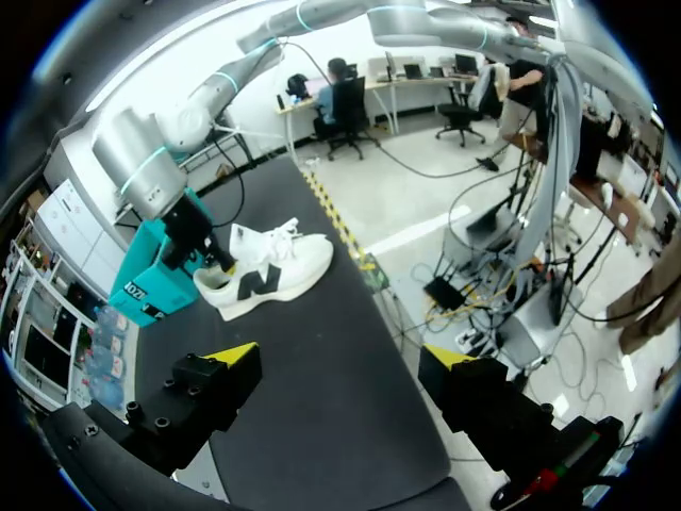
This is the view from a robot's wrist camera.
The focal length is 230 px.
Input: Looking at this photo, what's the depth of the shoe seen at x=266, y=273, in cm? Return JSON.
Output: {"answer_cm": 39.9}
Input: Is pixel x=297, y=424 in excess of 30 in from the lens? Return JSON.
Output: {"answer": false}
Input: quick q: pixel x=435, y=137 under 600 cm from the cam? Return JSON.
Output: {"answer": true}
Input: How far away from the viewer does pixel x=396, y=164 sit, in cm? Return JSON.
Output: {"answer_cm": 215.4}
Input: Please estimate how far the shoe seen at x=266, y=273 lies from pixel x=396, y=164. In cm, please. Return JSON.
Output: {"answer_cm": 216.0}
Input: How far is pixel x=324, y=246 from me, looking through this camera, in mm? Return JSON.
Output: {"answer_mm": 437}
